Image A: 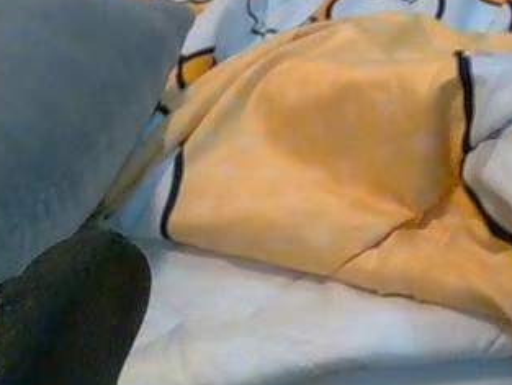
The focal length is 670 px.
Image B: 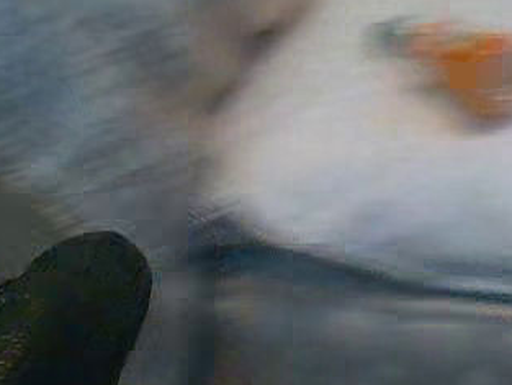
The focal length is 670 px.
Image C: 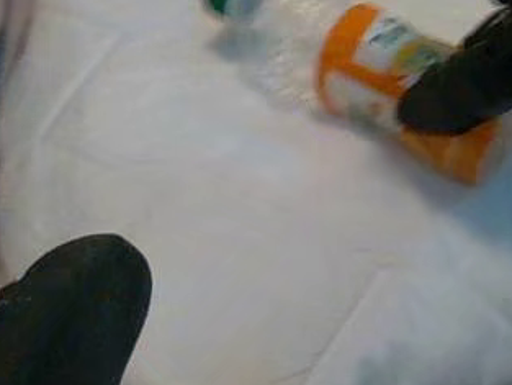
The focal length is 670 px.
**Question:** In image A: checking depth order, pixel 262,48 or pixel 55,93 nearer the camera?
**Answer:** Pixel 55,93.

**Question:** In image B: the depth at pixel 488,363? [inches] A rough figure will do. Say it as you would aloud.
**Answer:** Nineteen inches.

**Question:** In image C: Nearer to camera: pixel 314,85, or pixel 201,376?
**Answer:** Pixel 201,376.

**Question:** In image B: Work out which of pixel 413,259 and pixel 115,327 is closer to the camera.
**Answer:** Pixel 115,327.

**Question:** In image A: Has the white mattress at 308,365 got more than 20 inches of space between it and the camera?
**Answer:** No.

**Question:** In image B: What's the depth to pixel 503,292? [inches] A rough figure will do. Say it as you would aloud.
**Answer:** Eighteen inches.

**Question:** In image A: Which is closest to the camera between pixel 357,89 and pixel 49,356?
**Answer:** Pixel 49,356.

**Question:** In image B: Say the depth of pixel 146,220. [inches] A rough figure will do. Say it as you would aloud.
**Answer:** Twenty inches.

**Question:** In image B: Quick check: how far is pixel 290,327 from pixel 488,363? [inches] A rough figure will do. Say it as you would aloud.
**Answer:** Six inches.

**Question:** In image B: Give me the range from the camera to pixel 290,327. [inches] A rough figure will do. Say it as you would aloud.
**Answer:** Twenty inches.

